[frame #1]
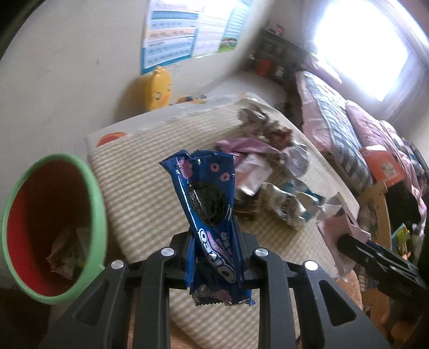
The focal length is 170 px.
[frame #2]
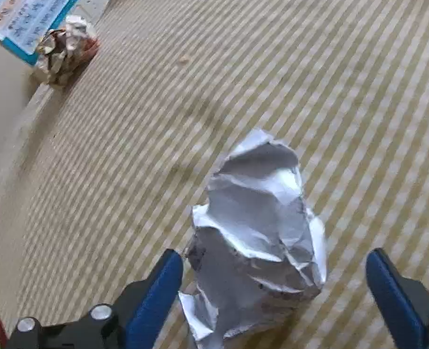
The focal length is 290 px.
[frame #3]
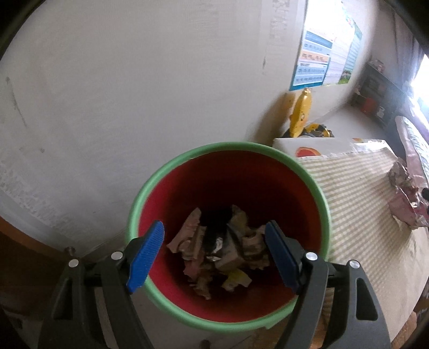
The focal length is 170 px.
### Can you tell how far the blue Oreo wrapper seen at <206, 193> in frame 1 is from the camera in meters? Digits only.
0.114

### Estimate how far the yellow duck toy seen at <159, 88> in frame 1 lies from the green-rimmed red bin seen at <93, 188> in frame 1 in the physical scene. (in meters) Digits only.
0.558

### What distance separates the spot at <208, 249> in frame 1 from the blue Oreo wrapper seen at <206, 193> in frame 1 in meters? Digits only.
0.039

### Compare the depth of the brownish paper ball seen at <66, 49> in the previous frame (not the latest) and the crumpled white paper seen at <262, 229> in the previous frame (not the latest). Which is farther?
brownish paper ball

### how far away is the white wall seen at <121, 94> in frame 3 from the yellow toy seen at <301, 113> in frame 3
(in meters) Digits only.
0.628

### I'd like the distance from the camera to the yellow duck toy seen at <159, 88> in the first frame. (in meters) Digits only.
0.575

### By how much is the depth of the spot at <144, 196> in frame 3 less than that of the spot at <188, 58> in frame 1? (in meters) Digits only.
0.539

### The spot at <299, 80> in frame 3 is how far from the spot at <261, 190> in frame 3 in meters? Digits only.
0.575

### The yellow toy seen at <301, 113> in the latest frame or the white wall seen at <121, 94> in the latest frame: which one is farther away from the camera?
yellow toy

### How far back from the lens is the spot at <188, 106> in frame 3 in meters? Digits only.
0.352

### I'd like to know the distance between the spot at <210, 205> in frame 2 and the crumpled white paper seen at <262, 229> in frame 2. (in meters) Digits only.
0.024

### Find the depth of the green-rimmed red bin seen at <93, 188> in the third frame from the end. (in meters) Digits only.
0.179

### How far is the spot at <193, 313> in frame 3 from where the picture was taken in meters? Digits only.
0.126

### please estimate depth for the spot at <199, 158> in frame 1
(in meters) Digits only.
0.123

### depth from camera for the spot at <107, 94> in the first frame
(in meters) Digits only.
0.420

